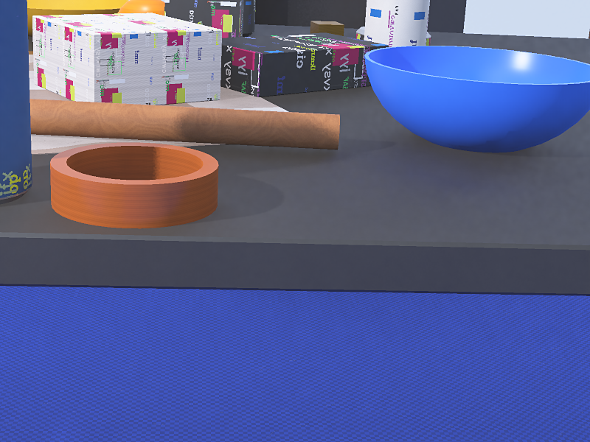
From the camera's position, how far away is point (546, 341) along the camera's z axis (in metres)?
2.249

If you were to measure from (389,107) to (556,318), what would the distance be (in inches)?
69.57

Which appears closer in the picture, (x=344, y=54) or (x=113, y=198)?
(x=113, y=198)

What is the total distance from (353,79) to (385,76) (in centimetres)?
24.5

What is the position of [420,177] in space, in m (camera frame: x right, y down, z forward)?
(0.082, -0.028, 0.653)

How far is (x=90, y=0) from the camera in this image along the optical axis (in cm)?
128.1

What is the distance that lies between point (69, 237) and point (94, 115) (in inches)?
7.94

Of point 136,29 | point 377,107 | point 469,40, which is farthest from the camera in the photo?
point 469,40

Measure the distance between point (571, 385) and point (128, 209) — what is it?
169.3 centimetres

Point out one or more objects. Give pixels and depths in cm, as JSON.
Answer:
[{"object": "box", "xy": [294, 63], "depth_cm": 90.2}]

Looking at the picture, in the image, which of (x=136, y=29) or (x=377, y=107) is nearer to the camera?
(x=136, y=29)

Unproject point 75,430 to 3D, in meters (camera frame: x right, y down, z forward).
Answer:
(-0.390, 0.373, 1.771)

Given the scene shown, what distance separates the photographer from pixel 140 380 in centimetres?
196.6

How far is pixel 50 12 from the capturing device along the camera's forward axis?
1116mm

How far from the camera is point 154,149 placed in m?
0.596

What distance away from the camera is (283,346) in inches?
84.66

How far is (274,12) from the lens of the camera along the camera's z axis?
112.78 inches

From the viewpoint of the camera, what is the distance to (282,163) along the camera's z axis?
66.9 cm
